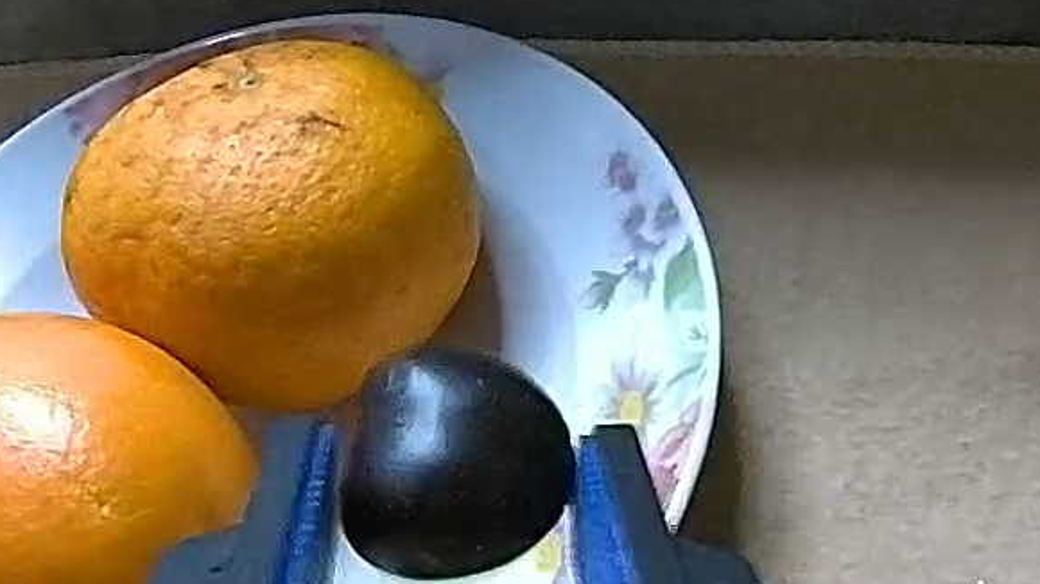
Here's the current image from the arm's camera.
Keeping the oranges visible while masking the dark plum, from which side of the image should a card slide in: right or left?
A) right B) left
A
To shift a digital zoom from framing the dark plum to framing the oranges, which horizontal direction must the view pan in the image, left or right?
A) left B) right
A
